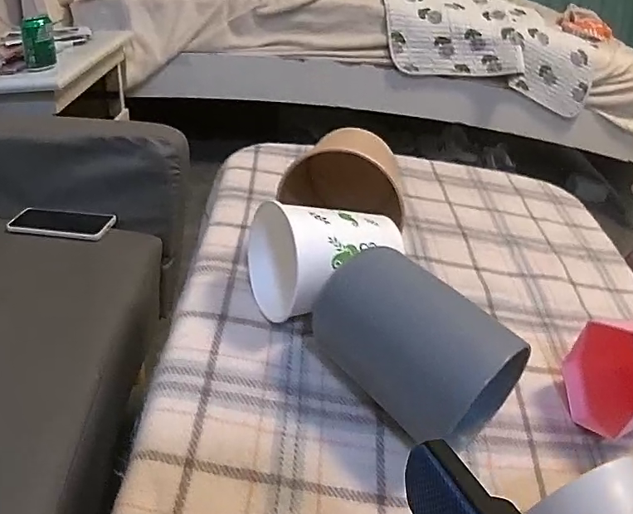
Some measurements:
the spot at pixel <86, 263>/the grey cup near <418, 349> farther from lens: spot at pixel <86, 263>
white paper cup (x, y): <318, 262>
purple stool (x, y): not in the image
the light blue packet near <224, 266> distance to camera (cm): light blue packet not found
